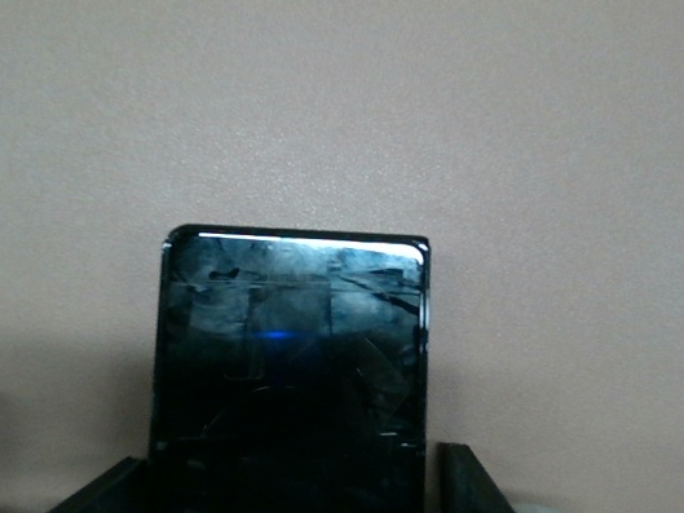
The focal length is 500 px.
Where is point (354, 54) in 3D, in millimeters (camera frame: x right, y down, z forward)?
(4, -58, 145)

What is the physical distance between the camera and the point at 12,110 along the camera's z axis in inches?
5.28

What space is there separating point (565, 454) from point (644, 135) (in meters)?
0.098

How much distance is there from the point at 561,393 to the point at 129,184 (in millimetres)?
136

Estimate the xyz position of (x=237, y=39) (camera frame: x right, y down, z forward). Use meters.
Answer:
(-0.030, -0.062, 0.142)

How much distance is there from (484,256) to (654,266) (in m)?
0.053

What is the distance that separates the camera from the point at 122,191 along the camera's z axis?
5.36 inches

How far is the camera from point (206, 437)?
112 millimetres

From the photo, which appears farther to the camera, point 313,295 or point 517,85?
point 517,85

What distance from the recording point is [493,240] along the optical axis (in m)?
0.146

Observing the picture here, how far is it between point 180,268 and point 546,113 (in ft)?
0.372

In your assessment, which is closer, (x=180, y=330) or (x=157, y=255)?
(x=180, y=330)

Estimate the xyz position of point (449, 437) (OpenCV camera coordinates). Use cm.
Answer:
(3.0, 5.1, 14.1)

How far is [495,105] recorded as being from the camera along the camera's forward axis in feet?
0.487

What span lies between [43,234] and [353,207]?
85 millimetres

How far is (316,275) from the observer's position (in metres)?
0.116

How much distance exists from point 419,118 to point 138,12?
8.5 cm

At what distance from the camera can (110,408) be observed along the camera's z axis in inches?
5.20

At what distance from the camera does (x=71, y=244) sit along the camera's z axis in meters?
0.134

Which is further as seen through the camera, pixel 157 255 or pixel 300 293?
pixel 157 255

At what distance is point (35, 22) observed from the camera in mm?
136
